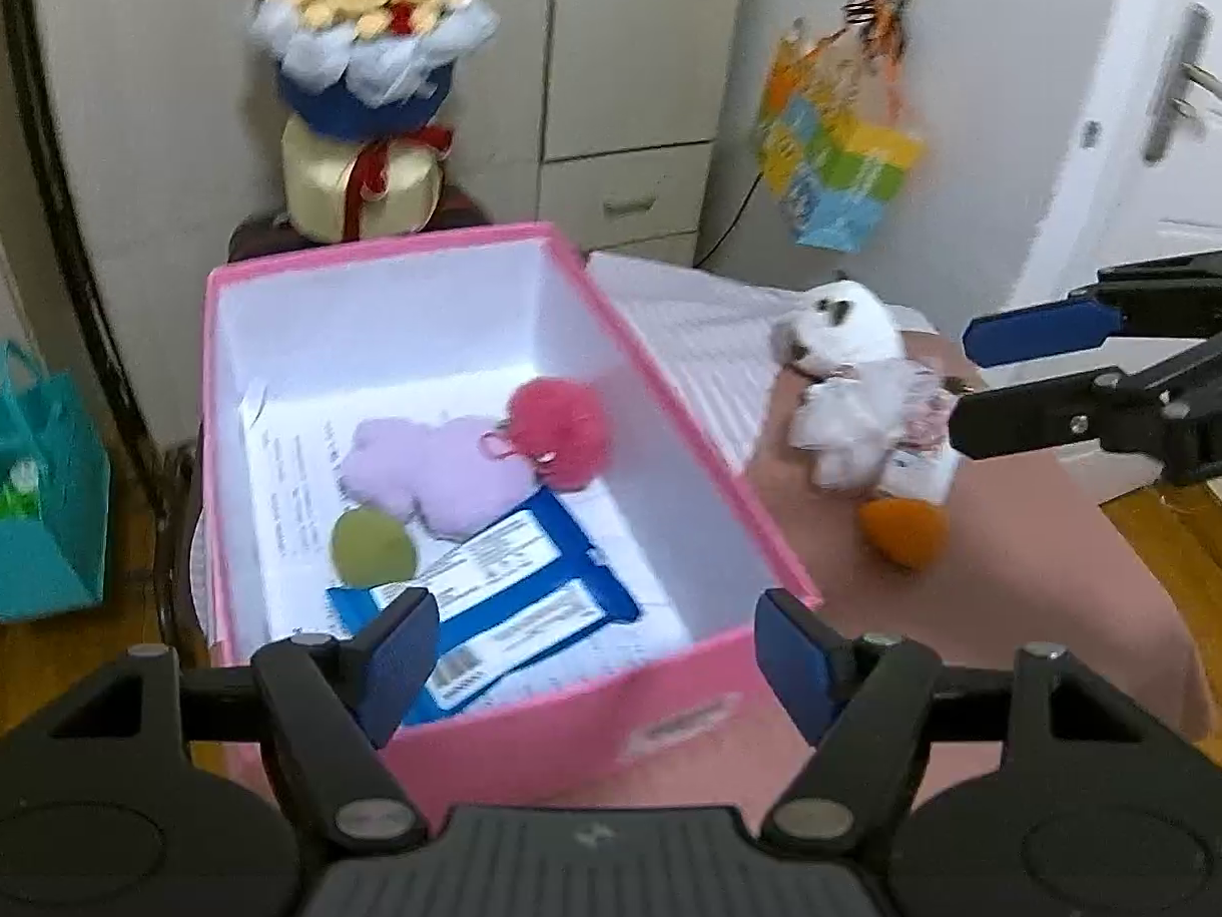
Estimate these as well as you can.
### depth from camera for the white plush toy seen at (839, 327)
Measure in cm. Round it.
49 centimetres

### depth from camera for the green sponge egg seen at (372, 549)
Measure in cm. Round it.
34 centimetres

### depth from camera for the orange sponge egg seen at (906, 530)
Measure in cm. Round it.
39 centimetres

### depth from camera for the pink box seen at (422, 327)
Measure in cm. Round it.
44 centimetres

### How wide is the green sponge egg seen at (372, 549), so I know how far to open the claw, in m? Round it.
0.04 metres

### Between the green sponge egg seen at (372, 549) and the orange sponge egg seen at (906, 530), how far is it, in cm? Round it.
29 centimetres

